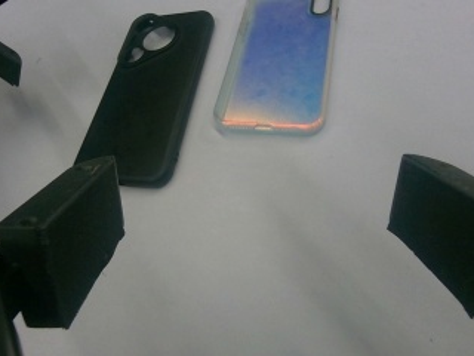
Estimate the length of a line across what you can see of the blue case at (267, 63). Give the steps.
Real size: about 7.7 cm
Edge pixels: (229, 60), (330, 69)
Apparent size = sqrt((330 - 229)^2 + (69 - 60)^2) = 101 px
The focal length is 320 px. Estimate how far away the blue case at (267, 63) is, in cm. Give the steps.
Distance from the camera = focal length * real size / apparent size = 320 * 7.7 / 101 = 24.4 cm
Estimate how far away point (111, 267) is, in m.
0.195
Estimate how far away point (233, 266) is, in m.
0.177
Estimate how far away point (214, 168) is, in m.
0.210
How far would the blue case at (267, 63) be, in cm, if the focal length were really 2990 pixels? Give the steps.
Distance from the camera = focal length * real size / apparent size = 2990 * 7.7 / 101 = 228.0 cm
